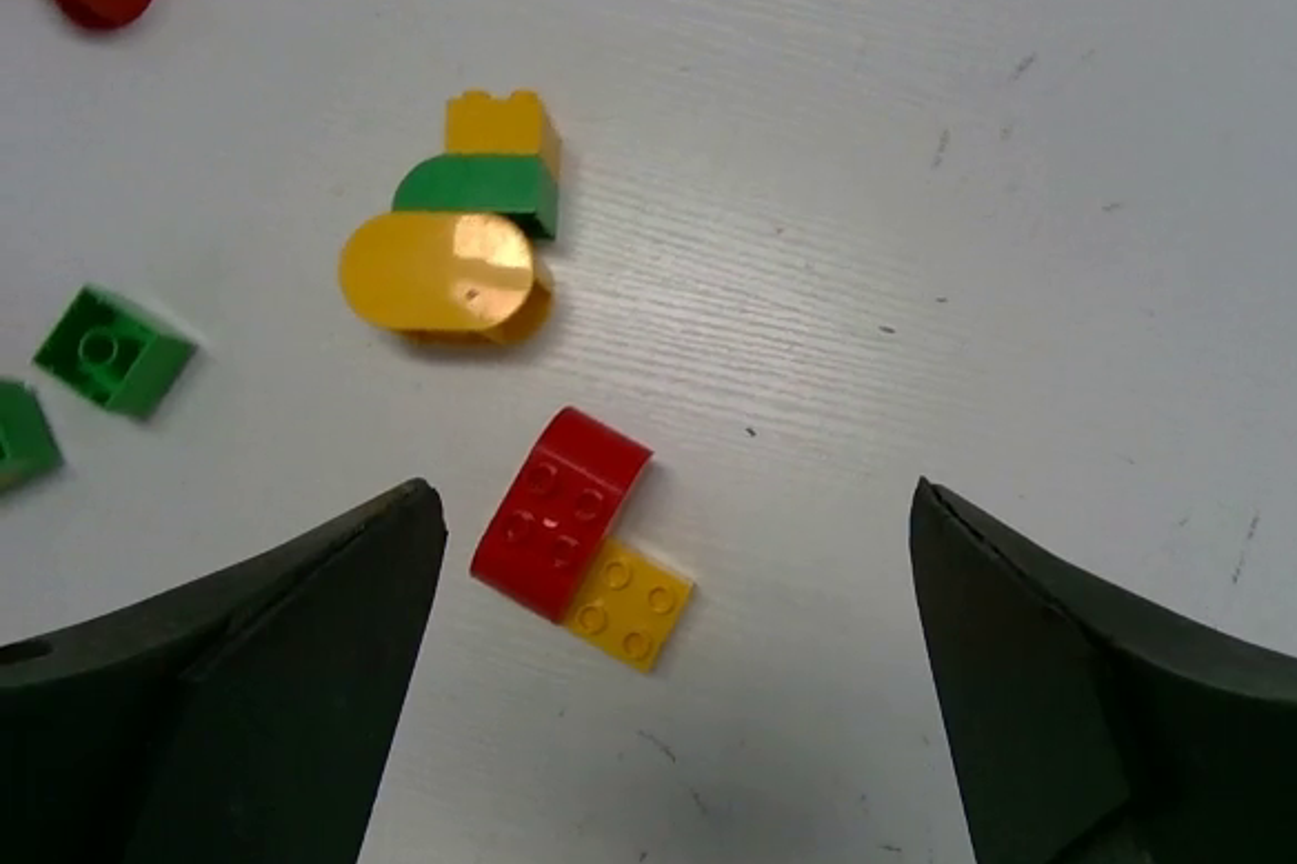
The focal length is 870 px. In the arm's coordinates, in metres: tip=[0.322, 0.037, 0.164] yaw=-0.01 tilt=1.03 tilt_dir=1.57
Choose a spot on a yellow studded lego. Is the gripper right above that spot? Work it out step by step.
Yellow studded lego: at (629, 603)
Going straight down, the gripper lands at: (700, 516)
Gap right in the picture ~ -0.021 m
Gap up in the picture ~ -0.027 m
Picture right, in the arm's axes = (cos(yaw), sin(yaw)) = (cos(-0.01), sin(-0.01)) = (1.000, -0.010)
Picture up, in the arm's axes = (-sin(yaw), cos(yaw)) = (0.010, 1.000)
Move = gap right * picture right + gap up * picture up = -0.021 * (1.000, -0.010) + (-0.027) * (0.010, 1.000) = (-0.021, -0.027) m
New position = tip + move = (0.322, 0.037) + (-0.021, -0.027) = (0.301, 0.010) m
Distance to move = sqrt((-0.021)**2 + (-0.027)**2) = 0.034 m
Lined up (within 0.02 m)? 0.034 >= 0.02, so no
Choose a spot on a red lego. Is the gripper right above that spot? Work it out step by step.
Red lego: at (549, 525)
Going straight down, the gripper lands at: (700, 516)
Gap right in the picture ~ -0.043 m
Gap up in the picture ~ -0.003 m
Picture right, in the arm's axes = (cos(yaw), sin(yaw)) = (cos(-0.01), sin(-0.01)) = (1.000, -0.010)
Picture up, in the arm's axes = (-sin(yaw), cos(yaw)) = (0.010, 1.000)
Move = gap right * picture right + gap up * picture up = -0.043 * (1.000, -0.010) + (-0.003) * (0.010, 1.000) = (-0.043, -0.003) m
New position = tip + move = (0.322, 0.037) + (-0.043, -0.003) = (0.279, 0.034) m
Distance to move = sqrt((-0.043)**2 + (-0.003)**2) = 0.043 m
Lined up (within 0.02 m)? 0.043 >= 0.02, so no
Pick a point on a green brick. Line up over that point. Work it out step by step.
Green brick: at (116, 354)
Going straight down, the gripper lands at: (700, 516)
Gap right in the picture ~ -0.193 m
Gap up in the picture ~ 0.052 m
Picture right, in the arm's axes = (cos(yaw), sin(yaw)) = (cos(-0.01), sin(-0.01)) = (1.000, -0.010)
Picture up, in the arm's axes = (-sin(yaw), cos(yaw)) = (0.010, 1.000)
Move = gap right * picture right + gap up * picture up = -0.193 * (1.000, -0.010) + 0.052 * (0.010, 1.000) = (-0.192, 0.054) m
New position = tip + move = (0.322, 0.037) + (-0.192, 0.054) = (0.130, 0.091) m
Distance to move = sqrt((-0.192)**2 + 0.054**2) = 0.199 m
Lined up before moving (within 0.02 m)? 0.199 >= 0.02, so no
